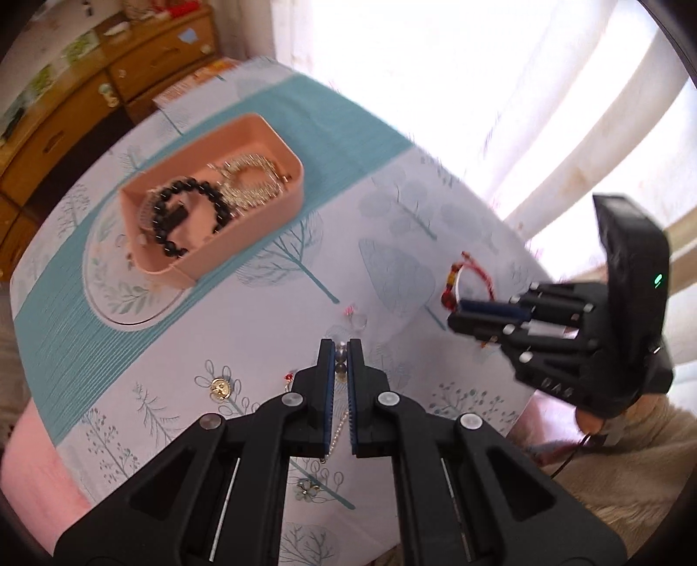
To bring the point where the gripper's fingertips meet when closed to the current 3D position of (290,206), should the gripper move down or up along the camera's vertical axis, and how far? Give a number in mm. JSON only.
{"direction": "up", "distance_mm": 97}

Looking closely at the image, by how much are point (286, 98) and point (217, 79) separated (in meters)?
0.171

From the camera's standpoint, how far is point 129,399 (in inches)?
7.53

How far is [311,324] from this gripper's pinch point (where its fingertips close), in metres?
0.107

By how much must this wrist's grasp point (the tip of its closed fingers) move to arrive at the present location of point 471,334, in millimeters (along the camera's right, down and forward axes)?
(94, 9, 43)

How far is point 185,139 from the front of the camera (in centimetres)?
30.0

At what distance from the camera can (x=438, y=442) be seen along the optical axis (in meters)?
0.061

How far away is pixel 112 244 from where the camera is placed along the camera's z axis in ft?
0.801

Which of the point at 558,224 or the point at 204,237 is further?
the point at 558,224

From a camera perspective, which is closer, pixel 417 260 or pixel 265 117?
pixel 417 260

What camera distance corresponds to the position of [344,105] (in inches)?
13.09

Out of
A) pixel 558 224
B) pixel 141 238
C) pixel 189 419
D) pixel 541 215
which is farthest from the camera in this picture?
pixel 558 224

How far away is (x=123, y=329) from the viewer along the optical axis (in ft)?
0.705

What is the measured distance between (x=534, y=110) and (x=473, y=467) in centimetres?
34.2

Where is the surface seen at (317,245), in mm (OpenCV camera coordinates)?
(-23, -27, 258)

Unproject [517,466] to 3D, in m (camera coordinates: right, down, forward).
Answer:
(0.044, 0.048, 0.042)

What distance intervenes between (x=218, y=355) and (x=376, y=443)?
7.78 inches

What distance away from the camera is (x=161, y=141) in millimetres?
300

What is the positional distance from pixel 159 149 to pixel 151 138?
0.047m

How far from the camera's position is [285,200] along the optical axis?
22.8 cm

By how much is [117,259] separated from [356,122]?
1.162 feet

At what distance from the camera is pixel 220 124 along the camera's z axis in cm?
31.1

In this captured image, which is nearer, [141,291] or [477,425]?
[477,425]

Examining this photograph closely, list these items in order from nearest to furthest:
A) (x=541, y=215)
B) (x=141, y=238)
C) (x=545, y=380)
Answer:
(x=545, y=380) → (x=141, y=238) → (x=541, y=215)

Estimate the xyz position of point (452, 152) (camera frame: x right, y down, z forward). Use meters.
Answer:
(0.182, -0.198, 0.380)

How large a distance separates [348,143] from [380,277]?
0.177 m

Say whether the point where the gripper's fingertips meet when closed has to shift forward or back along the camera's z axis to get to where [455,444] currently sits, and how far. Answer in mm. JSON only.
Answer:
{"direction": "back", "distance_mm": 72}
